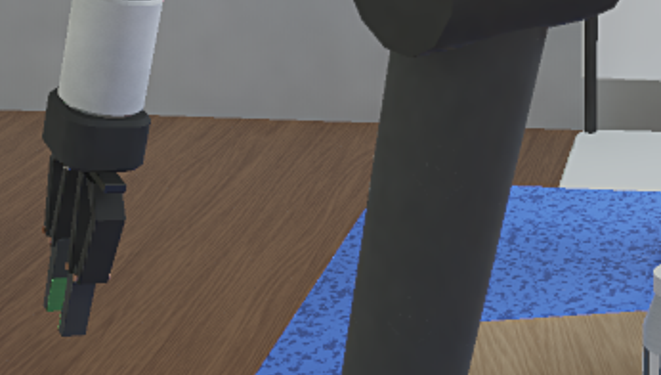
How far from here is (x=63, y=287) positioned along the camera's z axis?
94.3 cm

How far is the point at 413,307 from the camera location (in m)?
0.48

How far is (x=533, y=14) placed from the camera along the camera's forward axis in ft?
1.32

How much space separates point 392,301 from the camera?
47.8cm
